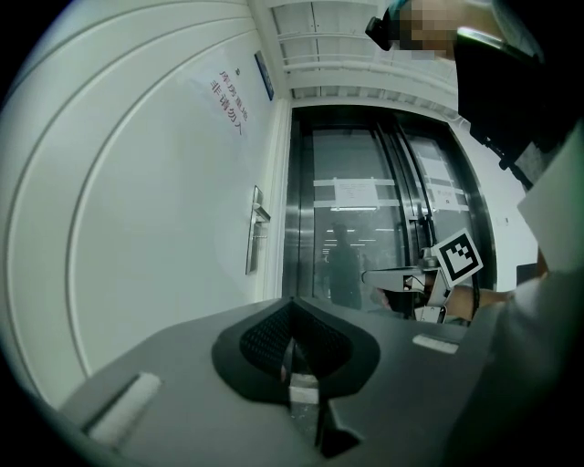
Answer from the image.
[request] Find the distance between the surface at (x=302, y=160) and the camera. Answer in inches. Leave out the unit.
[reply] 42.8
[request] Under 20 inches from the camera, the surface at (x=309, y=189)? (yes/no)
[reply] no
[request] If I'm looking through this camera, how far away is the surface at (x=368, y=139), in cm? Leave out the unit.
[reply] 106.6
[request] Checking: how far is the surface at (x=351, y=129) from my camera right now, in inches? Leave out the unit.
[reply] 44.2
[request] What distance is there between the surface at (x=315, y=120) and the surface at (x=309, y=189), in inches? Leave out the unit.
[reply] 34.0
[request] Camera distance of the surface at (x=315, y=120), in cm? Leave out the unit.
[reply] 121.0
